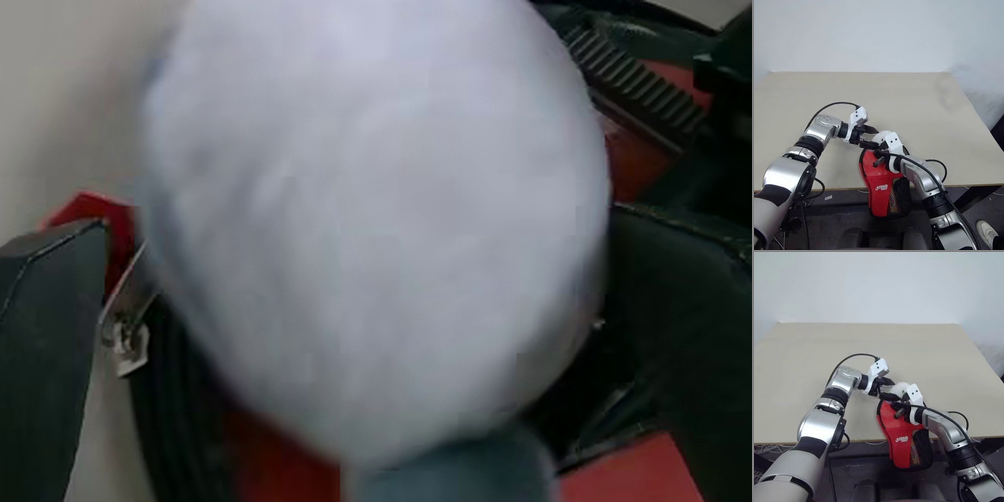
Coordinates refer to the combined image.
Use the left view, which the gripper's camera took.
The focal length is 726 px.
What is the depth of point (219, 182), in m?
0.090
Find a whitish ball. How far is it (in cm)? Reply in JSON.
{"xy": [376, 190], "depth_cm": 8.4}
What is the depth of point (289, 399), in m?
0.093
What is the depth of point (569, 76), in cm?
10.0
